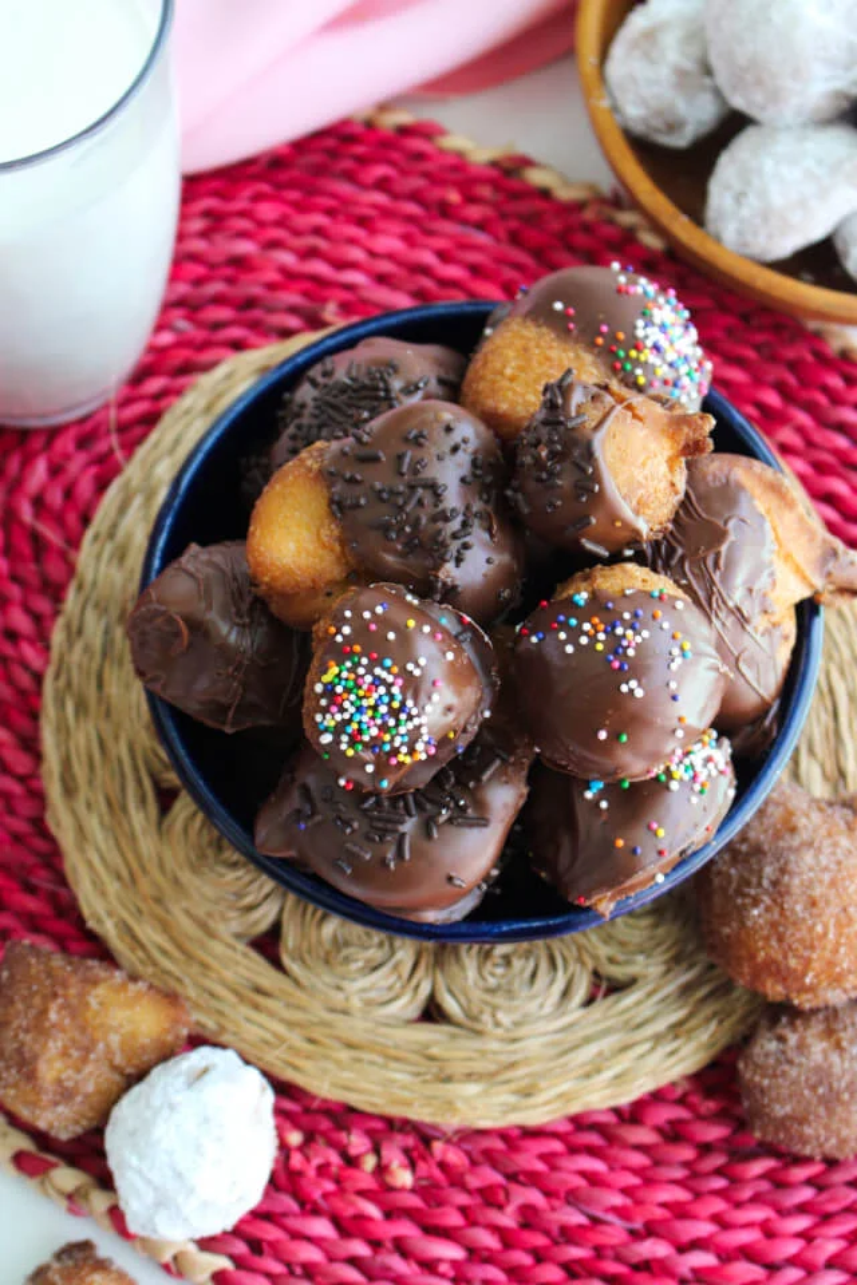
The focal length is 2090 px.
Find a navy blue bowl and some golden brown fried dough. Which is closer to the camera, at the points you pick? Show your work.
Navy blue bowl: pixel (249, 758), depth ≈ 47.7 cm
Golden brown fried dough: pixel (391, 518), depth ≈ 41.4 cm
Comparison: 41.4 < 47.7
Closer to the camera: golden brown fried dough
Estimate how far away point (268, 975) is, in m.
0.515
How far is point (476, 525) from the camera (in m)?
0.416
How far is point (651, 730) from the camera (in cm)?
40.4
